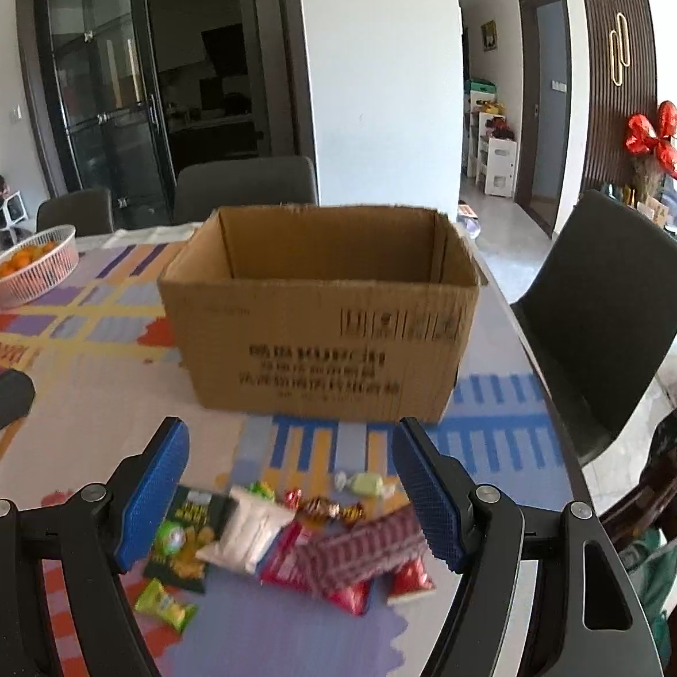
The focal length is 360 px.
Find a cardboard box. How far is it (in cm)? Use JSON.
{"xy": [299, 310], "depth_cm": 23.9}
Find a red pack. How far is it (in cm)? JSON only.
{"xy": [280, 572], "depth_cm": 19.8}
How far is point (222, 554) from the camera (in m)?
0.202
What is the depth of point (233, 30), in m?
2.511
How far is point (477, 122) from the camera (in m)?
2.987
